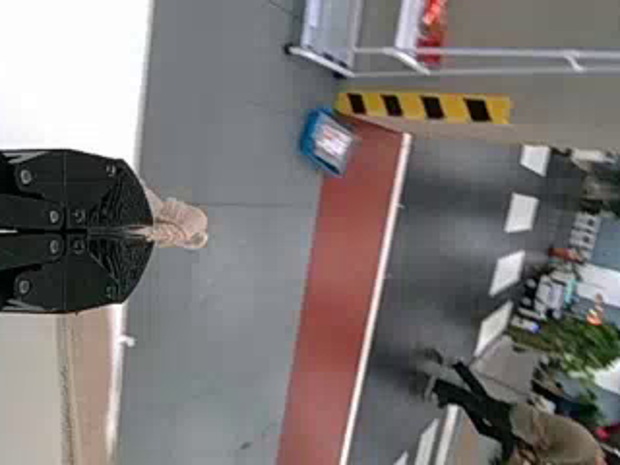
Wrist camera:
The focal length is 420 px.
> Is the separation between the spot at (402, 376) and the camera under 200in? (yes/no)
yes
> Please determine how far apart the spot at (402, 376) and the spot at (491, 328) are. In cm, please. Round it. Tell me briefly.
As the crow flies, the spot at (402, 376) to the spot at (491, 328) is 344cm.
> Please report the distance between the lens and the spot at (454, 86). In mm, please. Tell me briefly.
Along the camera's viewing axis, the spot at (454, 86) is 1756mm out.
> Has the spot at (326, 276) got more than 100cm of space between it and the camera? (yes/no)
yes
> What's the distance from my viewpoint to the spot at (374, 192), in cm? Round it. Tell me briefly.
The spot at (374, 192) sits 264cm from the camera.
